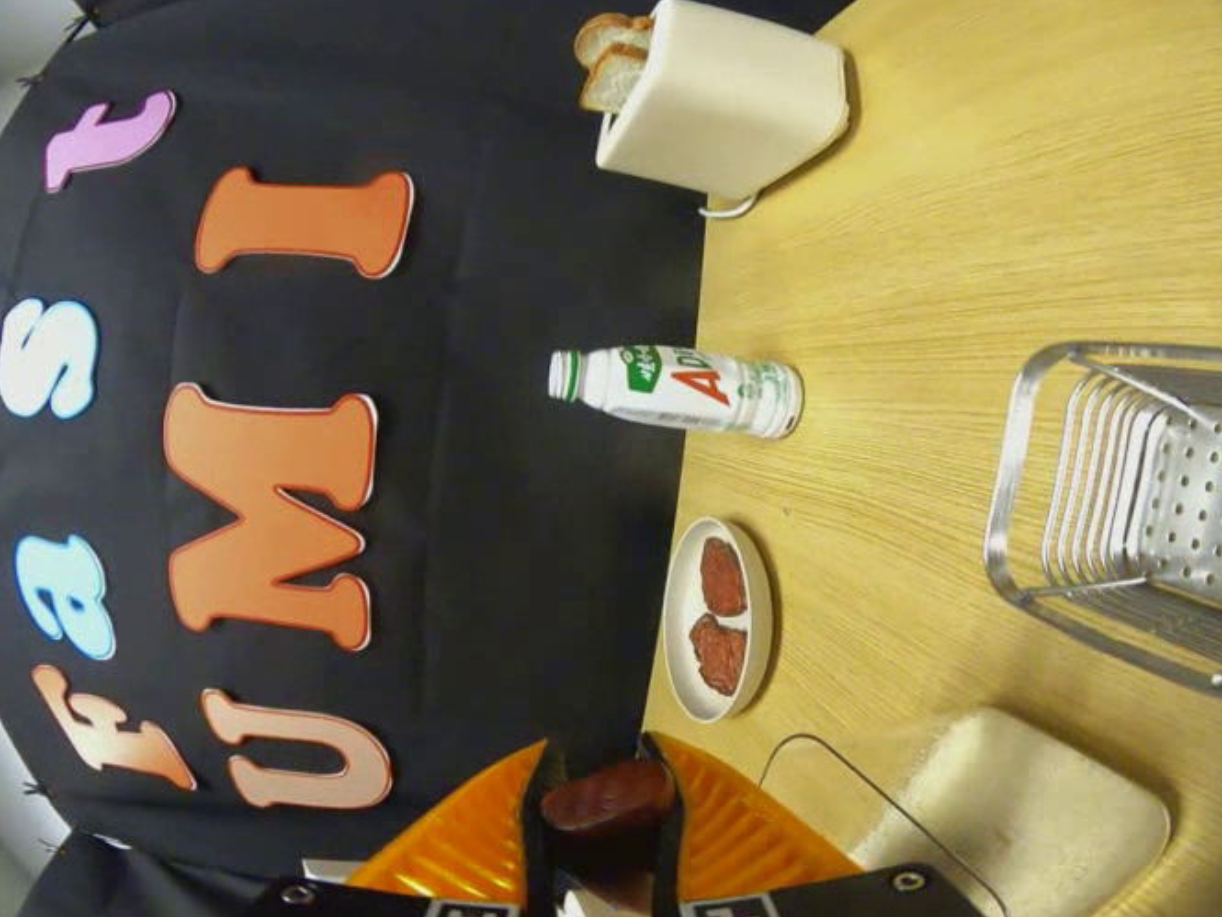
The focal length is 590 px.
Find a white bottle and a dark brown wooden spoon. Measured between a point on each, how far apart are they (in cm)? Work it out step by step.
White bottle: pixel (675, 386), depth ≈ 38.0 cm
Dark brown wooden spoon: pixel (605, 794), depth ≈ 10.3 cm
Difference across the image ≈ 14.8 cm
Depth difference = 38.0 - 10.3 = 27.7 cm
Distance = sqrt(difference across the image^2 + depth difference^2) = sqrt(14.8^2 + 27.7^2) = 31.4 cm
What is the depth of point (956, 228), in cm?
23.5
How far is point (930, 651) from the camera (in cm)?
25.8
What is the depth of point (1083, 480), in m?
0.177
